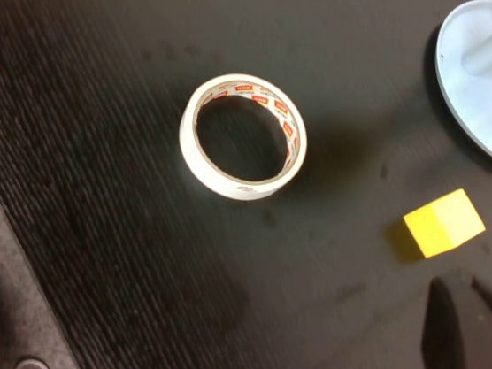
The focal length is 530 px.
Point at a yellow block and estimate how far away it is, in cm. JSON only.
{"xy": [448, 222], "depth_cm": 37.5}
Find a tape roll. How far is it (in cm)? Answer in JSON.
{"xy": [251, 88], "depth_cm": 38.4}
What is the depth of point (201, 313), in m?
0.328
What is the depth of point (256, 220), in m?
0.361
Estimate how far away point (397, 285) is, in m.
0.384
